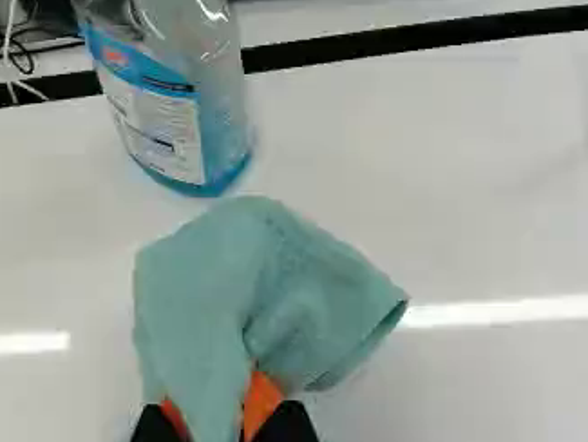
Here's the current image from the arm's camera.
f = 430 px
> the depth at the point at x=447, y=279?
The point at x=447, y=279 appears at a camera distance of 30.9 cm.
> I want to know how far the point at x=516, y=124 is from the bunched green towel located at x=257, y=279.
The point at x=516, y=124 and the bunched green towel located at x=257, y=279 sit about 31.5 cm from each other.
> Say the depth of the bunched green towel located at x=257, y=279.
Measured from the camera, the bunched green towel located at x=257, y=279 is 14.7 cm away.
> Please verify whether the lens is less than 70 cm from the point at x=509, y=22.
yes
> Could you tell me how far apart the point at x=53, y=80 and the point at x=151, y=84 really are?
In the real scene, the point at x=53, y=80 and the point at x=151, y=84 are separated by 21.6 cm, point to point.
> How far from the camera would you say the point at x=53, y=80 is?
The point at x=53, y=80 has a depth from the camera of 41.2 cm.
